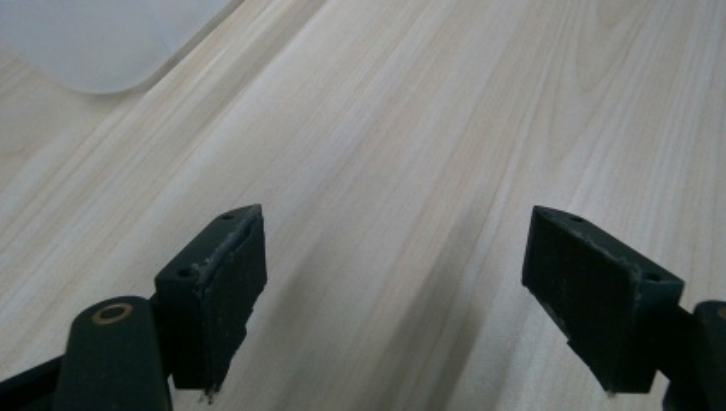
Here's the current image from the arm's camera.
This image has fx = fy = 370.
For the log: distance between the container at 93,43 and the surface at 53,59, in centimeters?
1.6 cm
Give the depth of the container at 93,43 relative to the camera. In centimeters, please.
15.0 cm
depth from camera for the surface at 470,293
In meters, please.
0.124 m
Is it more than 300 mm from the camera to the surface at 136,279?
No
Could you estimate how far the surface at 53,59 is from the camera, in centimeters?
14.7 cm
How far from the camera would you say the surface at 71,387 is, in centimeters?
4.8 cm
